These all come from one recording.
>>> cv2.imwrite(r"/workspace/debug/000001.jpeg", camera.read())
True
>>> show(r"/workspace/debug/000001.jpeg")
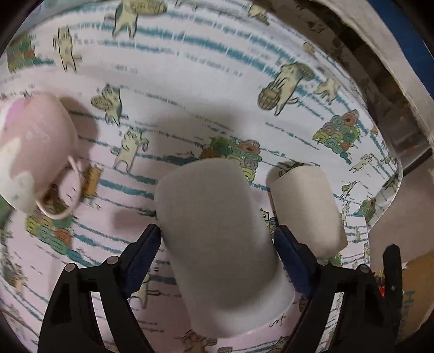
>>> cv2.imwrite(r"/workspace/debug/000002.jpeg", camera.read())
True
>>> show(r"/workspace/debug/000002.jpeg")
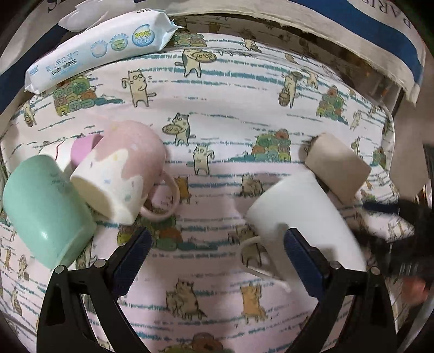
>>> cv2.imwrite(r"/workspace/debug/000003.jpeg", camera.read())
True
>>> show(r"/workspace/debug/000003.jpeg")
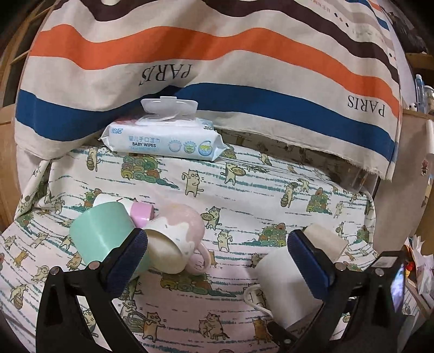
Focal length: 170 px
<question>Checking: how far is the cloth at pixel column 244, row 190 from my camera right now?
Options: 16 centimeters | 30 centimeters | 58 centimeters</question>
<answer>30 centimeters</answer>
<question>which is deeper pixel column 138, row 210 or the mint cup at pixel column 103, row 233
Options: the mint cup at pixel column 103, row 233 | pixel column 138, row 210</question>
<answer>pixel column 138, row 210</answer>
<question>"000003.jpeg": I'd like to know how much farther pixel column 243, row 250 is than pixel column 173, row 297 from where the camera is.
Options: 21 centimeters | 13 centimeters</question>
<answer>13 centimeters</answer>
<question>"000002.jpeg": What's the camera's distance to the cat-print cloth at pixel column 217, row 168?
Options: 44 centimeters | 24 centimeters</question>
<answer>24 centimeters</answer>
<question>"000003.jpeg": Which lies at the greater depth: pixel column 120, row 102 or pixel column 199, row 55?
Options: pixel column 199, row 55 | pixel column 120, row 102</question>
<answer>pixel column 199, row 55</answer>
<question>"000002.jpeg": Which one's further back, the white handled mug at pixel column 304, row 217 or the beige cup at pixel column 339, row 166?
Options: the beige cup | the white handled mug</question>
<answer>the beige cup</answer>
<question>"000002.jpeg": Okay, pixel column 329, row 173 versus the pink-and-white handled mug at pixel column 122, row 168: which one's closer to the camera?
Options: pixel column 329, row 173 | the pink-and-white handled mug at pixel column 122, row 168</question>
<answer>the pink-and-white handled mug at pixel column 122, row 168</answer>
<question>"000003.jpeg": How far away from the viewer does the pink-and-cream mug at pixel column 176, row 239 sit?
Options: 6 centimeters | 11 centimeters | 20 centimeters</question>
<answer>20 centimeters</answer>
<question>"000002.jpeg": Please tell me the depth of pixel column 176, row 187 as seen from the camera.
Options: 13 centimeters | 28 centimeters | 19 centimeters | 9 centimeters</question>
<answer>19 centimeters</answer>
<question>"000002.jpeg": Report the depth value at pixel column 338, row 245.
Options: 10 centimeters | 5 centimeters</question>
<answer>10 centimeters</answer>
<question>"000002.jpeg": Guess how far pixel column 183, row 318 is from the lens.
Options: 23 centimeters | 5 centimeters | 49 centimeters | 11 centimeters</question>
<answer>11 centimeters</answer>
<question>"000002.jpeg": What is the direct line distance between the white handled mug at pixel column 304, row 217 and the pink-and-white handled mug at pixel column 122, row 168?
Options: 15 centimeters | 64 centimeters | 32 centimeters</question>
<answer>15 centimeters</answer>
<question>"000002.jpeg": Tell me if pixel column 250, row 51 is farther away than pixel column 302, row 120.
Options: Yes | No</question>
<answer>No</answer>
